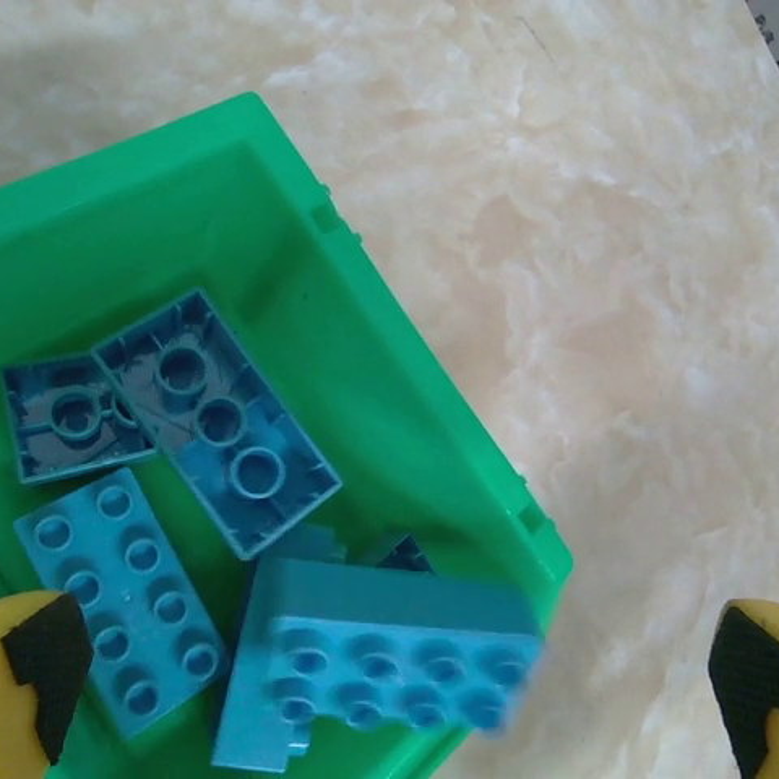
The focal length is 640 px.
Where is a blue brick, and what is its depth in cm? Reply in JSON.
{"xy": [98, 544], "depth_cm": 16.8}
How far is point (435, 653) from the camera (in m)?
0.147
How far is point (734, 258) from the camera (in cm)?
33.3
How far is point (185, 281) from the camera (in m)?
0.205
